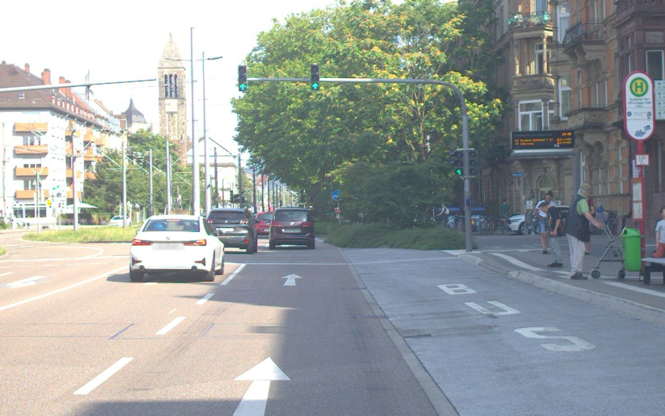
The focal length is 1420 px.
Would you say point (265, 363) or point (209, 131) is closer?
point (265, 363)

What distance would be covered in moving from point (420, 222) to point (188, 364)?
134 feet

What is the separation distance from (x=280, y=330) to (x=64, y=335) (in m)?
2.84

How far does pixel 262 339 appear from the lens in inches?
678

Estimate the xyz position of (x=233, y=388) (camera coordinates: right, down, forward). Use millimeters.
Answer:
(-864, 1565, 12417)

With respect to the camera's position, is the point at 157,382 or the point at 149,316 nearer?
the point at 157,382

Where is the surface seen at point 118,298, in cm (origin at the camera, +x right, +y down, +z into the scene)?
(-374, 157, 2471)

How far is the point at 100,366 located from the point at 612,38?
50336 mm

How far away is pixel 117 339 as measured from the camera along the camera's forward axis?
55.8 ft

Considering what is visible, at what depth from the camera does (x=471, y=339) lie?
652 inches

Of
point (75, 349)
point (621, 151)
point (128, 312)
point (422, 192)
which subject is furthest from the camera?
point (621, 151)

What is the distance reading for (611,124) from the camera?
59991 millimetres

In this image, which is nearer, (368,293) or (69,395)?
(69,395)

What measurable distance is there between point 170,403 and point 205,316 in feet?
30.6

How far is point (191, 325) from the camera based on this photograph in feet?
62.8

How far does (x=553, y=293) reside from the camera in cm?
2381

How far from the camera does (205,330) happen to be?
1844 centimetres

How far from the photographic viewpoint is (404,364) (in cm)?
1423

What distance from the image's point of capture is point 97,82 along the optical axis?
4422 centimetres

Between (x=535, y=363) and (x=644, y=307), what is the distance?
4985mm

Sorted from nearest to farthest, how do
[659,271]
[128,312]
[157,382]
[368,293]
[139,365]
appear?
[157,382] < [139,365] < [128,312] < [659,271] < [368,293]

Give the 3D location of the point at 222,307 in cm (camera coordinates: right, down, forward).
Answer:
(-177, 160, 2281)

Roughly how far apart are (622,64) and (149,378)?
4860 centimetres
